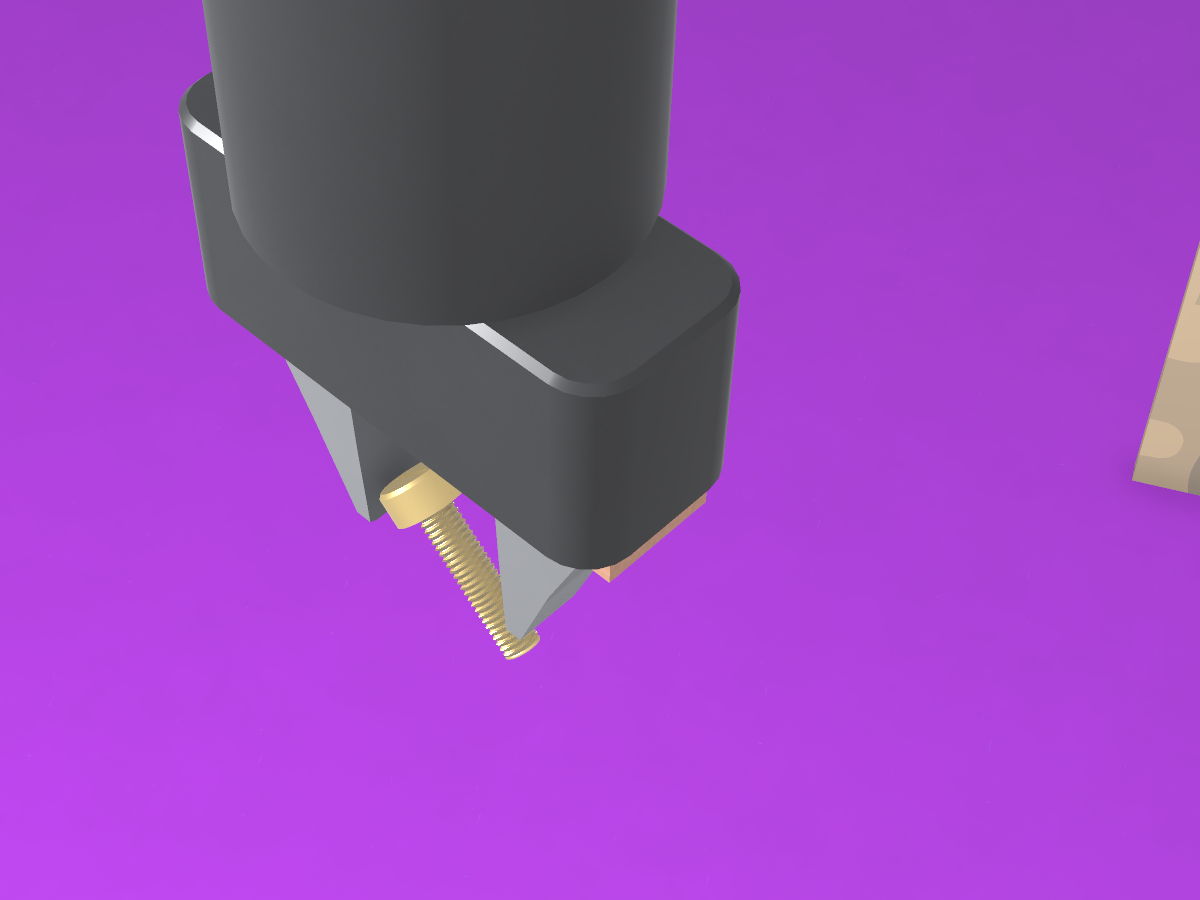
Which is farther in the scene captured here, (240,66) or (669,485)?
(669,485)

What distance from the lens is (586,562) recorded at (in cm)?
33.2

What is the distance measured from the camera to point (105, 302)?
201.5 cm

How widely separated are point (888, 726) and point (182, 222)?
86.9 cm

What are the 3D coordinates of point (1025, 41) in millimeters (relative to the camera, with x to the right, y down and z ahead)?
(455, -437, 2283)

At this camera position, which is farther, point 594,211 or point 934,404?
point 934,404

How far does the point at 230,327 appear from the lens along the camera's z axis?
199.3cm

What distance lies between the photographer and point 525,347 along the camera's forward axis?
1.011 ft

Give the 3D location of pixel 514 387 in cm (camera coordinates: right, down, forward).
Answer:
(-1.3, -0.9, 31.2)

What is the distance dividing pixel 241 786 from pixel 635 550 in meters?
1.376

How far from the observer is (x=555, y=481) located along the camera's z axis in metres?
0.320

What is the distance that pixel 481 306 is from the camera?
304 millimetres

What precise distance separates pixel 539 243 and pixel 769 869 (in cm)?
136.6

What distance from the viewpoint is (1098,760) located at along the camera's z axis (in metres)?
1.679

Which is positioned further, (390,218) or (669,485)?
(669,485)

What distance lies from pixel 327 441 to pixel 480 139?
12.5 cm

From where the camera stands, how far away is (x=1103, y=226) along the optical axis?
82.29 inches
